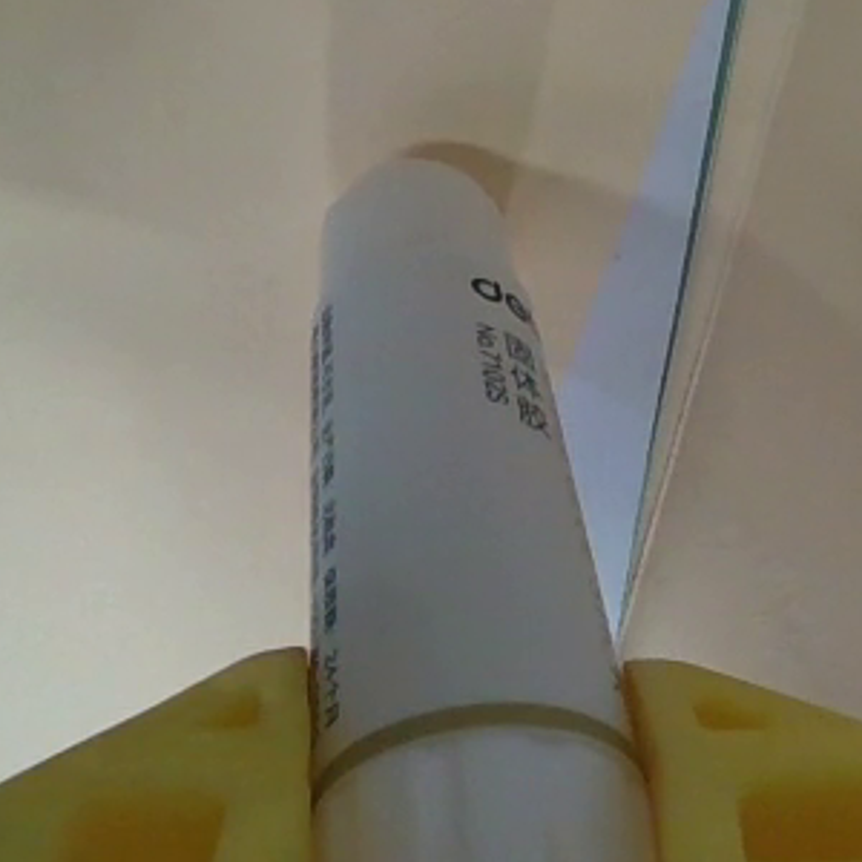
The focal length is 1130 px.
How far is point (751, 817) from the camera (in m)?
0.07
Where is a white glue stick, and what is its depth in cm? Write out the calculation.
Location: (438, 466)
Edge pixels: (315, 574), (590, 565)
Apparent span = sqrt((590 - 315)^2 + (574 - 565)^2) = 275 px
Actual span ≈ 2.2 cm
Distance from the camera = focal length * actual span / apparent span = 1130 * 2.2 / 275 = 9.0 cm
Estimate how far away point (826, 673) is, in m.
0.16
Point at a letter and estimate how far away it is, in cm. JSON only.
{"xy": [705, 237], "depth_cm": 14.1}
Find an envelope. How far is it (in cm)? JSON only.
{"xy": [145, 35], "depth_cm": 14.5}
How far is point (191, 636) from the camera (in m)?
0.18
